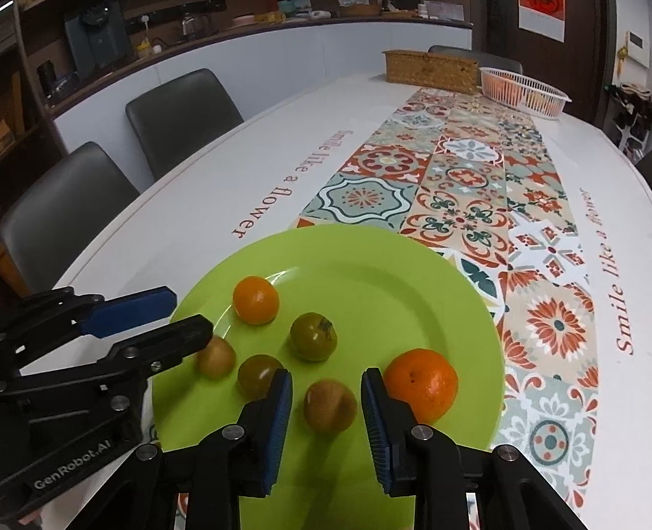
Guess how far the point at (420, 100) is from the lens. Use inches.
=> 21.9 inches.
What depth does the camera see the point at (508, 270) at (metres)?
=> 0.211 metres.
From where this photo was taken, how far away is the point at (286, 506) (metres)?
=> 0.107 metres.
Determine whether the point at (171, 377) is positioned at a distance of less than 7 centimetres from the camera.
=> Nope.
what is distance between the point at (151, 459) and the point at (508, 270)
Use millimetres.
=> 257 millimetres.
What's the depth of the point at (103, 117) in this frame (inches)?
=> 24.0 inches.
